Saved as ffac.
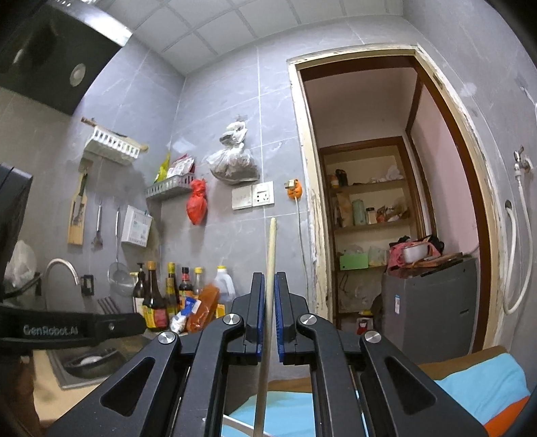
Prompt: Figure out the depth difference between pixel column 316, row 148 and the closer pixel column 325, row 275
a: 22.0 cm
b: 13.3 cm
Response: b

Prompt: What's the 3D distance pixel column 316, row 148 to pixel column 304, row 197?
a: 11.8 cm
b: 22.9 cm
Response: b

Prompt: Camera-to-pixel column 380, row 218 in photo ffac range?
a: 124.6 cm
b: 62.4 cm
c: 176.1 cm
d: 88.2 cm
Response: c

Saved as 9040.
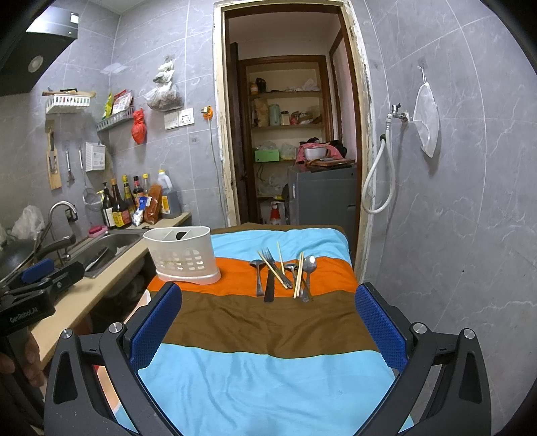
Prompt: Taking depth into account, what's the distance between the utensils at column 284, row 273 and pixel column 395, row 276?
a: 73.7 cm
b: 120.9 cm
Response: a

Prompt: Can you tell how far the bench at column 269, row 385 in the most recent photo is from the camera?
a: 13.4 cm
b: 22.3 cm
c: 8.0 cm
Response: b

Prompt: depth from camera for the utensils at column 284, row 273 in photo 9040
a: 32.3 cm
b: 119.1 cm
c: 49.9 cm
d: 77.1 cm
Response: c

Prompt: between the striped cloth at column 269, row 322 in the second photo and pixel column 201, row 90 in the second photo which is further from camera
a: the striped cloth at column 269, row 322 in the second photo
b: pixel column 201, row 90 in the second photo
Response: b

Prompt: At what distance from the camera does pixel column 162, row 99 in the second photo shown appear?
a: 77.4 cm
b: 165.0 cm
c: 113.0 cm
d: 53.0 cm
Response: a

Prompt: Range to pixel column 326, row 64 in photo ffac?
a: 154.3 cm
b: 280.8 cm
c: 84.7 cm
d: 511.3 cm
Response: c

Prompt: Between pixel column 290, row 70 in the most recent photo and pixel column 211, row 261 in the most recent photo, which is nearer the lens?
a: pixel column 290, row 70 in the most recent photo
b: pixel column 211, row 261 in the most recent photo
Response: b

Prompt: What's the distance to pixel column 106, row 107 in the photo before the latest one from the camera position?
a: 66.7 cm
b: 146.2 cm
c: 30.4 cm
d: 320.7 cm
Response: a

